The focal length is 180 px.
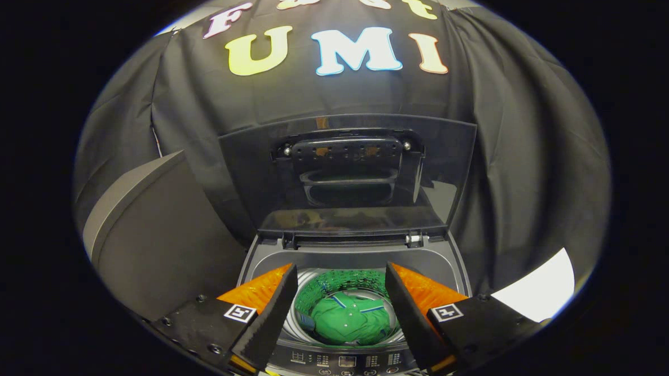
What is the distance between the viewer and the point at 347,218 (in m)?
0.307

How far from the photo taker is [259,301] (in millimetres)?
82

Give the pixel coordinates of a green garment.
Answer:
(348, 318)

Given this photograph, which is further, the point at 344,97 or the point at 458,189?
the point at 344,97

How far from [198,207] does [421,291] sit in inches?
14.11

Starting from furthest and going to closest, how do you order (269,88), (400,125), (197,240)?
1. (269,88)
2. (197,240)
3. (400,125)

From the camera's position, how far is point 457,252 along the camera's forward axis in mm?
246

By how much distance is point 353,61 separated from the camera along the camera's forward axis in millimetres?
584

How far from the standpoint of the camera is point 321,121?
0.208m

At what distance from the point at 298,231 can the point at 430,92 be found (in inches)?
32.55

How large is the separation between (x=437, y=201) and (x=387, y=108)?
0.588 metres

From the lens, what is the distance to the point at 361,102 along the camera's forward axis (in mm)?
677

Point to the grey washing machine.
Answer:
(351,261)

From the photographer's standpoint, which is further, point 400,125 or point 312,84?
point 312,84

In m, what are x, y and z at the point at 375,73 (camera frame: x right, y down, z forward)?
(0.161, -0.548, 0.607)

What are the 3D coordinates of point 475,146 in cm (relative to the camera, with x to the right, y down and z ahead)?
(63.5, -22.6, 64.4)

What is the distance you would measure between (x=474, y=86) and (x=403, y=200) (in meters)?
0.798

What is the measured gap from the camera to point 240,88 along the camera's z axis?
0.620 meters

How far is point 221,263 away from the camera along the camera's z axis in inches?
11.22
